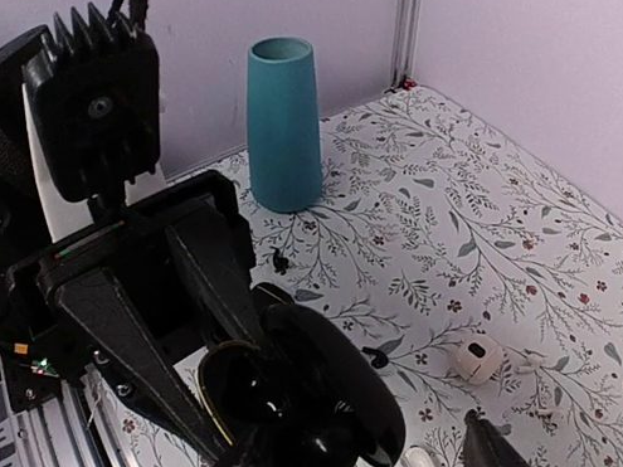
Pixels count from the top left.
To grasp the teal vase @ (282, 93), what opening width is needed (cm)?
8.5 centimetres
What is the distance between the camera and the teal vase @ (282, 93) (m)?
0.442 metres
